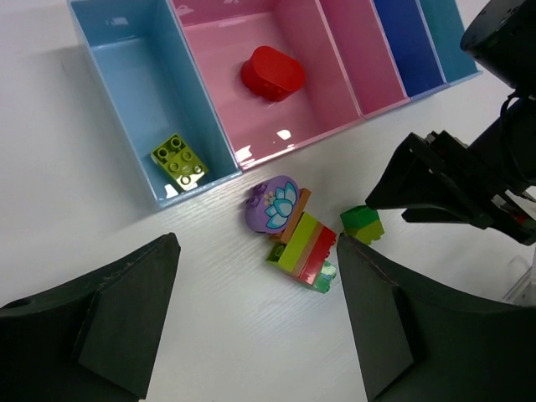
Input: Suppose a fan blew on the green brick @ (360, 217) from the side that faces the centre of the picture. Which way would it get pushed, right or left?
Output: Right.
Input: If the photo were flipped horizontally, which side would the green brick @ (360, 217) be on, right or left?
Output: Left.
